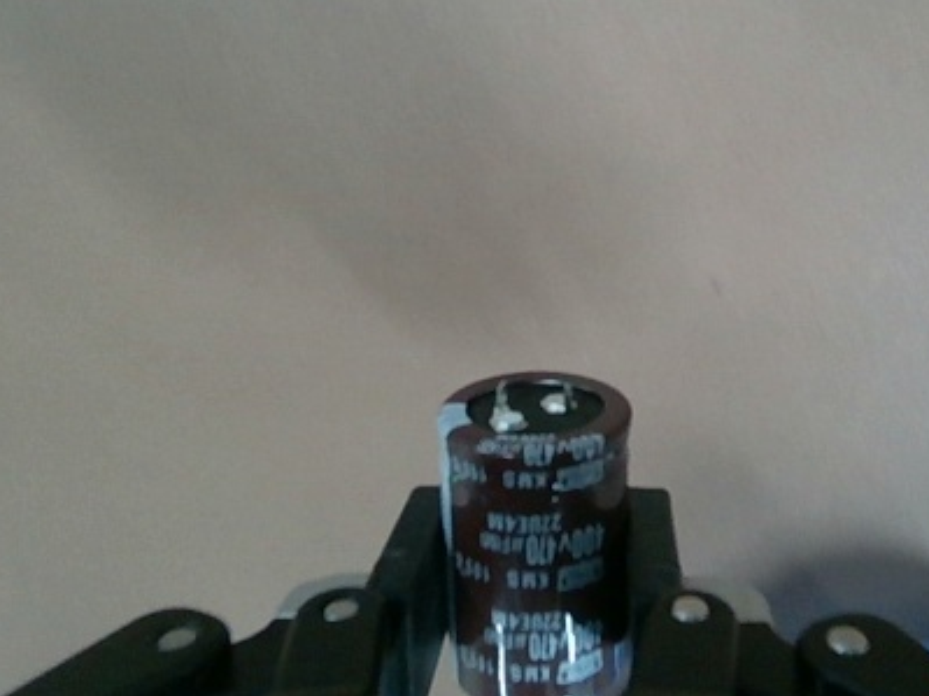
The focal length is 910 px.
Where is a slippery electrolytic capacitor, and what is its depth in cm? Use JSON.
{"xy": [539, 562], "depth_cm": 12.9}
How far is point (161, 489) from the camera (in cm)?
26.3
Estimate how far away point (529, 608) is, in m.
0.130
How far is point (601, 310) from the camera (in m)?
0.238
